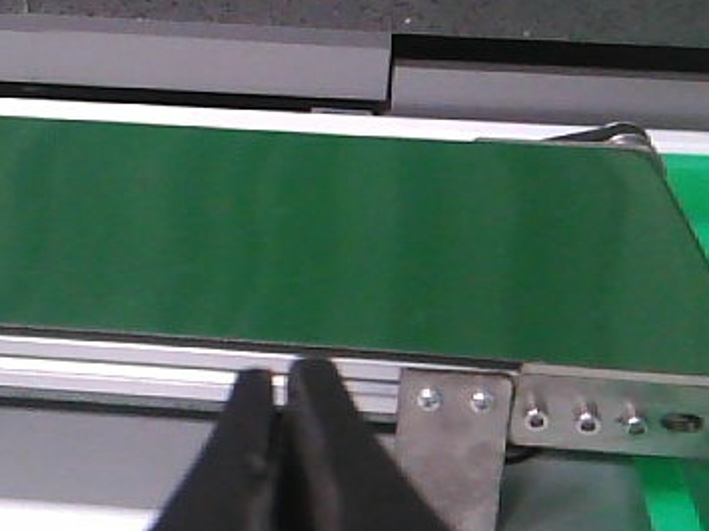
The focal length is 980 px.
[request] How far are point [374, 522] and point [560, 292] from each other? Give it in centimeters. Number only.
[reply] 26.4
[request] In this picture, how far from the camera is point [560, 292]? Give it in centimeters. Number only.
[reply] 33.7
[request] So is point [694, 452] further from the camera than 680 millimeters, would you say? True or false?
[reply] False.
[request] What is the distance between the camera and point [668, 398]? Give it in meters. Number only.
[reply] 0.303
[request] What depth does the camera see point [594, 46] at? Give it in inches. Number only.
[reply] 23.8
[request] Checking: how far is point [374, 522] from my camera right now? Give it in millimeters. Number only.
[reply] 82
